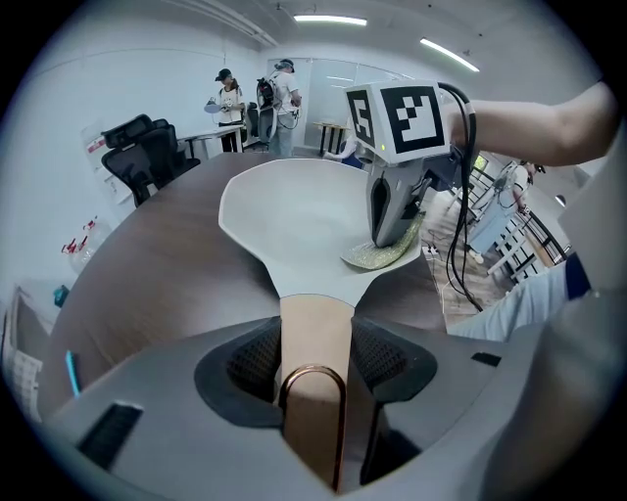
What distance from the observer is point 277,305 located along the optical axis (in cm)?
20.4

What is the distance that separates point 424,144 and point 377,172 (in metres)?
0.09

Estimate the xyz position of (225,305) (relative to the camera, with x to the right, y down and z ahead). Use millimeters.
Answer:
(-136, 90, 199)

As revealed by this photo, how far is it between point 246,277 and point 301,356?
7.44 inches

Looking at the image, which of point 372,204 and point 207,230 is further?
point 207,230

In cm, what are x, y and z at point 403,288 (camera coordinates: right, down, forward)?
(14.6, 6.8, 22.0)

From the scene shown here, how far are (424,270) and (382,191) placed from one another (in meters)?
0.17

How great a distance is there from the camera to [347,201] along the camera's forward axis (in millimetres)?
331

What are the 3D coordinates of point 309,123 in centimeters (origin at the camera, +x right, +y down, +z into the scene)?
(-16.9, -359.1, 358.4)

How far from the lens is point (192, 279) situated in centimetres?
22.4

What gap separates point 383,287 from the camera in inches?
8.78

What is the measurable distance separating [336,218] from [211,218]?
1.056 ft

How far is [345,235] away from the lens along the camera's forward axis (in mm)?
304

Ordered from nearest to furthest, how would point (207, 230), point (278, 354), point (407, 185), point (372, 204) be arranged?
point (278, 354), point (407, 185), point (372, 204), point (207, 230)

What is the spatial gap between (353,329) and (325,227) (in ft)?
0.81

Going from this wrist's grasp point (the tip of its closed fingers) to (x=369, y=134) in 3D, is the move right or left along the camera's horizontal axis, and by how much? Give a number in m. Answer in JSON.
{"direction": "right", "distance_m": 0.045}

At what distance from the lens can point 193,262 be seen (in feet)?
0.81

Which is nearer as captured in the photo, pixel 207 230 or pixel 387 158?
pixel 387 158

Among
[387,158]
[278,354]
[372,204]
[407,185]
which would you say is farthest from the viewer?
[372,204]

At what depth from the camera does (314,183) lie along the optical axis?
337 millimetres

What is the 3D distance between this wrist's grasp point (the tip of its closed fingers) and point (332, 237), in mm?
205

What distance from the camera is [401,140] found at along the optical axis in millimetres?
94

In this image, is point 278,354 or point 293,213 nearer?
point 278,354

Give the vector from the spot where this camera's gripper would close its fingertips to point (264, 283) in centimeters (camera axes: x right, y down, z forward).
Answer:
(-8.9, 0.5, 11.7)

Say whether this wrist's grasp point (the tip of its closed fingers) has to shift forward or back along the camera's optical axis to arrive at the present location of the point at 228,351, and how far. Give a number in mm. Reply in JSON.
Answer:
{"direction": "back", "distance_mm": 61}

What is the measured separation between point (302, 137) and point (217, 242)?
193.17 inches

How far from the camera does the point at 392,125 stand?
0.09 metres
